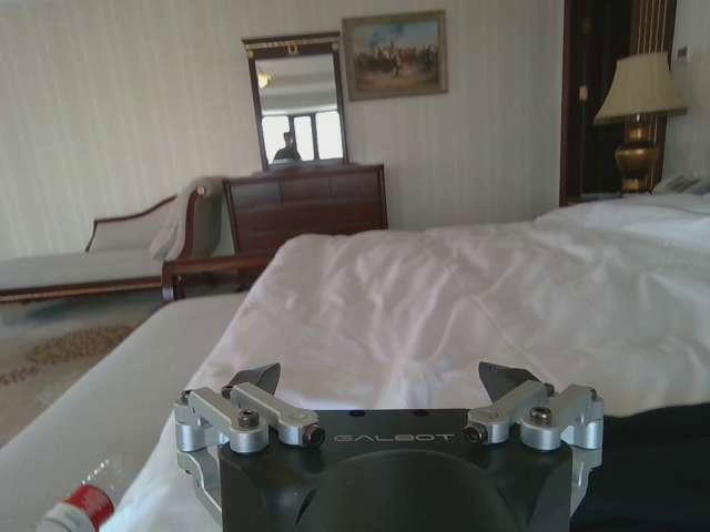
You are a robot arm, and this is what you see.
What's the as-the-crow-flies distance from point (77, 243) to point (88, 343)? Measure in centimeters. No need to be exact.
148 centimeters
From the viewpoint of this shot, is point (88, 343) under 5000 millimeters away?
yes
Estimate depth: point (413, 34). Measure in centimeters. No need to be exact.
341 centimeters
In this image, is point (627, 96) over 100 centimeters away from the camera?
yes
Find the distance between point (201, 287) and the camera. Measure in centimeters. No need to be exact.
348 centimeters
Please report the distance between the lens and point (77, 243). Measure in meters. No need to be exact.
3.63 meters
